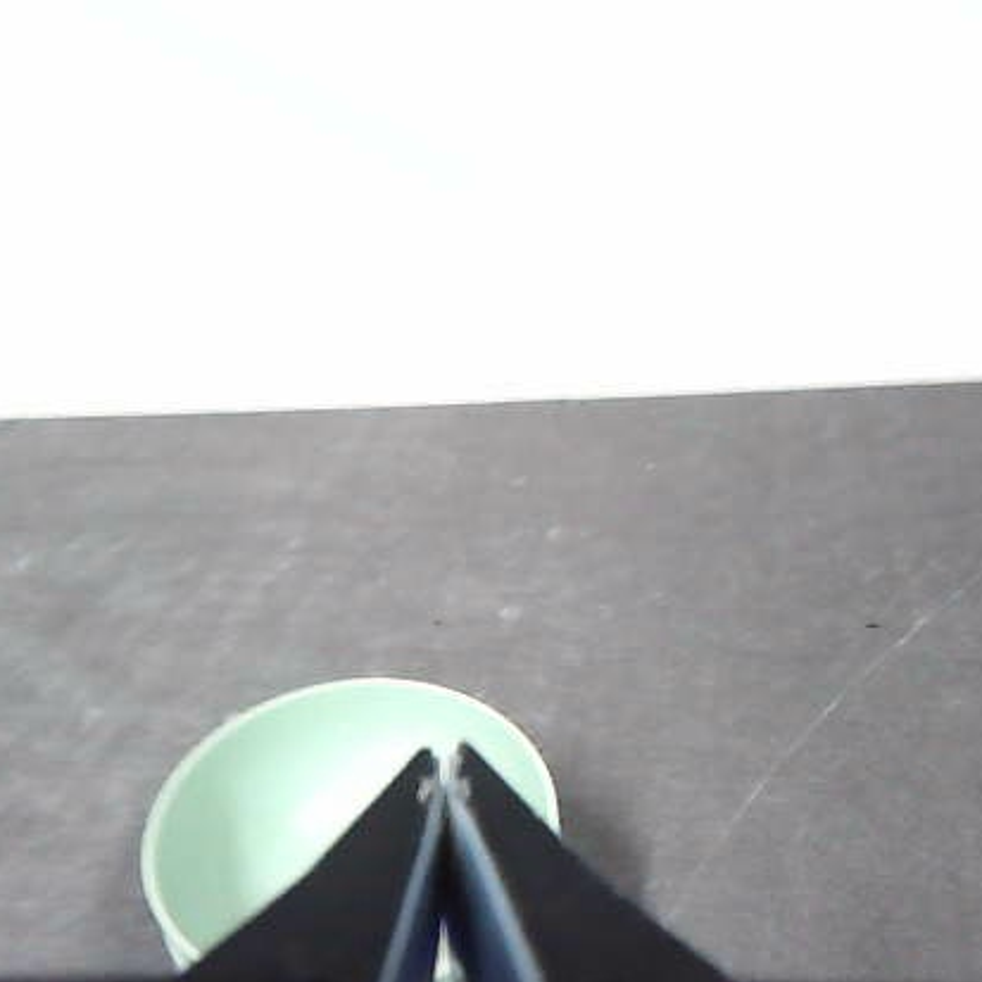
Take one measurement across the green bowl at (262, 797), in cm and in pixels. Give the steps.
Physical size ≈ 14.2 cm
Opposite edges: (141, 864), (514, 727)
Size in pixels = sqrt((514 - 141)^2 + (864 - 727)^2) = 397 px
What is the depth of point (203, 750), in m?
0.41
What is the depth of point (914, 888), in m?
0.40
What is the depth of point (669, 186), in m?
0.72
